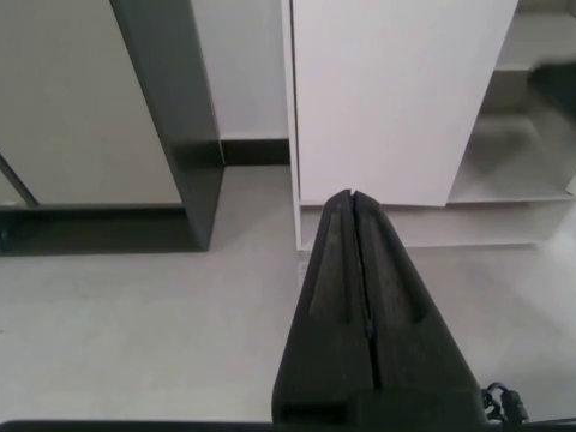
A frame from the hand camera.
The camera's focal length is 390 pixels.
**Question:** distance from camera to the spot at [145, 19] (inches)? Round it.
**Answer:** 20in.

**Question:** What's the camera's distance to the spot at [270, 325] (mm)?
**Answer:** 650mm.

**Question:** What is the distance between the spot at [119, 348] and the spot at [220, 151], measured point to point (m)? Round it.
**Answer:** 0.44m.

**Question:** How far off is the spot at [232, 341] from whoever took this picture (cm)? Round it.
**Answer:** 64cm.

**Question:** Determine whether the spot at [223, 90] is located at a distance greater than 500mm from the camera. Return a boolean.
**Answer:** True

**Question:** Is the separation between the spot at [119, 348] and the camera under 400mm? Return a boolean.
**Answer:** False

